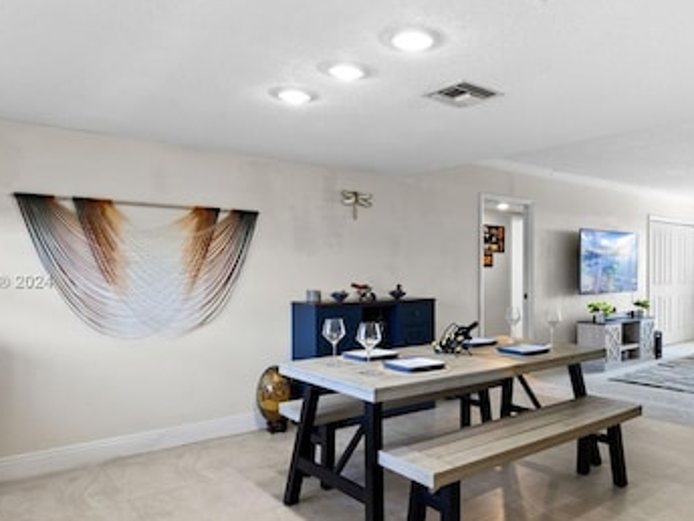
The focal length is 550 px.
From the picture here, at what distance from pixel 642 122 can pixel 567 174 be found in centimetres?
338

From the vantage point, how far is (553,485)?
2.97 meters

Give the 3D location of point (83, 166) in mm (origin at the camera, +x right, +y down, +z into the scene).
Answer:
(-1647, -597, 3936)

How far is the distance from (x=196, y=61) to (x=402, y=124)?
51.1 inches

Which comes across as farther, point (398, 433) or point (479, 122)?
point (398, 433)

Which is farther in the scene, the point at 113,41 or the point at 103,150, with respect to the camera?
the point at 103,150

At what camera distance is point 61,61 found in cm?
268

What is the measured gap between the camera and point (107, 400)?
3973 mm

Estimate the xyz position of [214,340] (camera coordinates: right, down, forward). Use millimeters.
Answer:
(-941, 612, 4335)

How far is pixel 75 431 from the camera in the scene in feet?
12.7

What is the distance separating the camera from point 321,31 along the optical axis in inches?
86.0

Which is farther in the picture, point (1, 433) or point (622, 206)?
point (622, 206)

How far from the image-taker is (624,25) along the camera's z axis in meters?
1.93

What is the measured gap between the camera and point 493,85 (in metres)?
2.67

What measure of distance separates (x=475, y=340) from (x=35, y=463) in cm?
283

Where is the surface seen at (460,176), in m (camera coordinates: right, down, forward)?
(1.23, -0.87, 5.62)

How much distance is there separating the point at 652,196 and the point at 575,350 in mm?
5931

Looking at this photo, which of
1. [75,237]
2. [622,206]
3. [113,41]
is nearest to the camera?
[113,41]

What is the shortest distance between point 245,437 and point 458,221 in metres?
2.93

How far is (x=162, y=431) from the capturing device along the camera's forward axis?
412cm

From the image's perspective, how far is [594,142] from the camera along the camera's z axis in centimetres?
464

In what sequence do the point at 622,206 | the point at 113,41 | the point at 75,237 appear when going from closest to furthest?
the point at 113,41 → the point at 75,237 → the point at 622,206

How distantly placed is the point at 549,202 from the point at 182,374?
14.9ft
